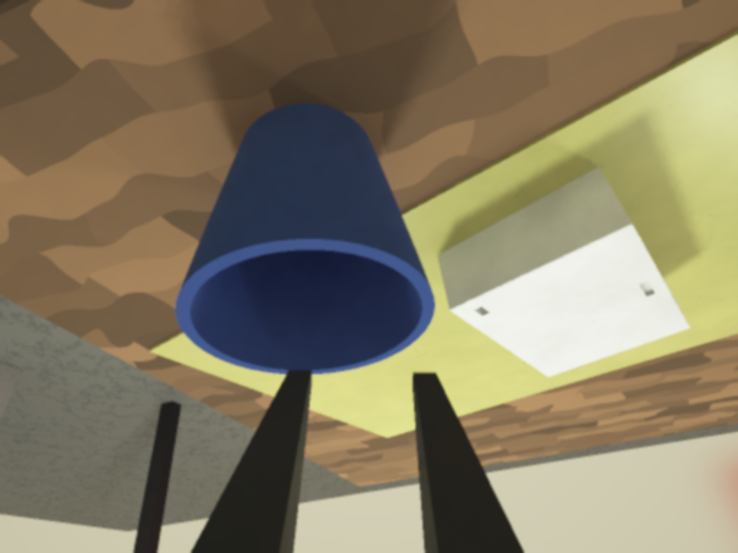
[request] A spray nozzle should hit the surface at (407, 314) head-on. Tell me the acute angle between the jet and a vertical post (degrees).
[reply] 82°
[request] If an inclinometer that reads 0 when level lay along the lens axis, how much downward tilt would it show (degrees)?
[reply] 36°
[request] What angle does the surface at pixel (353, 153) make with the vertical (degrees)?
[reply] 9°
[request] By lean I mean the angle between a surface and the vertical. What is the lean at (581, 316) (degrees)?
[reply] 90°
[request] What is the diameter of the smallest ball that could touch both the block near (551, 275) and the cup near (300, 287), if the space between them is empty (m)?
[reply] 0.07 m
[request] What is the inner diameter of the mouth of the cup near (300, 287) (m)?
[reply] 0.08 m
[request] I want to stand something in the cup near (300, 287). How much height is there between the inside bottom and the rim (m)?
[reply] 0.09 m
